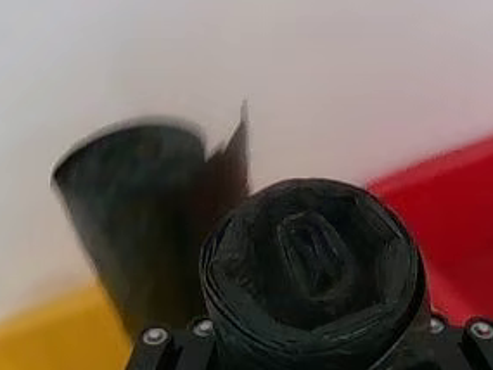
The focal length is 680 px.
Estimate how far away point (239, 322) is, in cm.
12.7
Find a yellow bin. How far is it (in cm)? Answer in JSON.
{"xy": [44, 369], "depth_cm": 33.1}
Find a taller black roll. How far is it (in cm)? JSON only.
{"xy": [313, 280], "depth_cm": 13.0}
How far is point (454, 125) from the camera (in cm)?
42.3
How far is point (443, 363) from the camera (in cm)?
15.0
